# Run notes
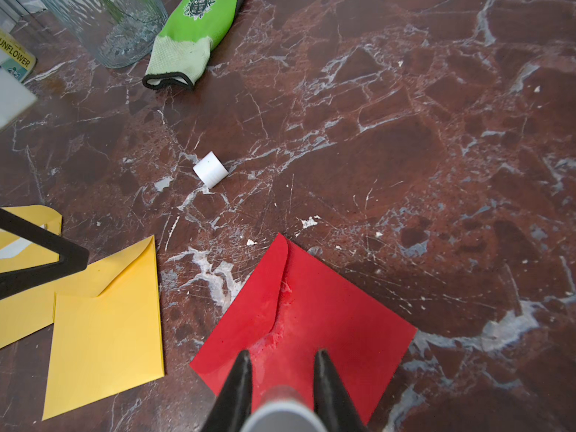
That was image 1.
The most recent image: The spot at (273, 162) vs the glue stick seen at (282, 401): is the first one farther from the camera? Yes
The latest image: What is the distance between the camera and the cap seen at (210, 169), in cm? 21.6cm
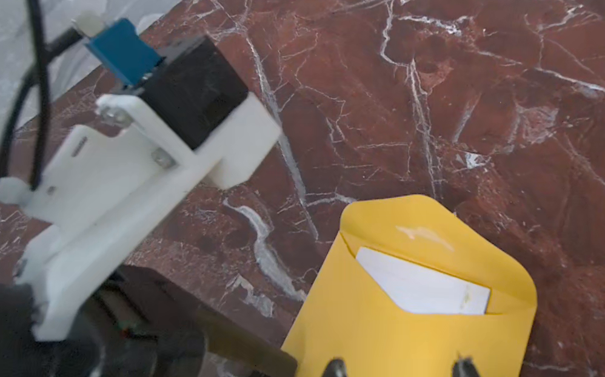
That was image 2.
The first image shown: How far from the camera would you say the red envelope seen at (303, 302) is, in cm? 17.4cm
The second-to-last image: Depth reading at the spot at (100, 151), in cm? 29.5cm
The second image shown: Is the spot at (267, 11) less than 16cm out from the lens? No
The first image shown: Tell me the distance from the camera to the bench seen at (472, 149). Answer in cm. 19.1cm
